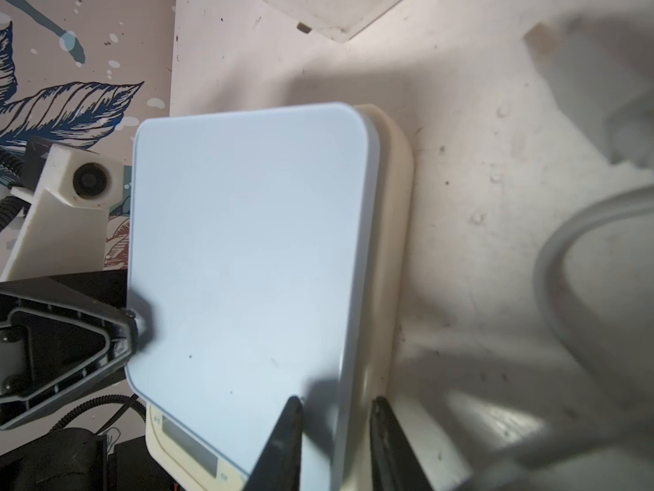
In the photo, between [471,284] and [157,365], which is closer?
[471,284]

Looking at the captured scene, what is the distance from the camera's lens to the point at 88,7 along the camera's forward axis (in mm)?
486

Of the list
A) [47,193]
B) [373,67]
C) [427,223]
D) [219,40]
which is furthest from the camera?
[219,40]

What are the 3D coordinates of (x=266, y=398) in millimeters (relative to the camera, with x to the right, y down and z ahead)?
(-21, 50, 105)

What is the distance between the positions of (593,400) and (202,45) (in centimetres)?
42.2

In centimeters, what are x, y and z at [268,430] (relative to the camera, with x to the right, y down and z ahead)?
(-2.0, 6.0, 10.5)

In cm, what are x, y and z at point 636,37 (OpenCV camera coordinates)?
(6.4, -4.0, 5.9)

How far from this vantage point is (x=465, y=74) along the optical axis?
0.088 metres

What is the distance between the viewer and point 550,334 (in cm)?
7.3

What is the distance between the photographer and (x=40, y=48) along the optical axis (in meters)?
0.466

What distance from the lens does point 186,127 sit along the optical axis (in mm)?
131

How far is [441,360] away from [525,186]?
55mm

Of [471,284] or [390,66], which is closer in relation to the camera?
[471,284]

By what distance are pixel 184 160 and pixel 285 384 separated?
97 mm

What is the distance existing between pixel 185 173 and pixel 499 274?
4.97 inches

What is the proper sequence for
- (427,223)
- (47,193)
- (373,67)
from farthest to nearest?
(47,193) > (373,67) > (427,223)

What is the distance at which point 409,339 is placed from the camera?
0.347ft

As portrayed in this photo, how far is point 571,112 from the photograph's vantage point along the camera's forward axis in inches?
2.66

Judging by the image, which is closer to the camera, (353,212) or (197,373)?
(353,212)

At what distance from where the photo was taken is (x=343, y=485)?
0.096 m

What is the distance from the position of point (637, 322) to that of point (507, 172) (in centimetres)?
4.1

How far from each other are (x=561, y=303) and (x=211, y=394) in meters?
0.124

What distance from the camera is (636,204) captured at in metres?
0.060
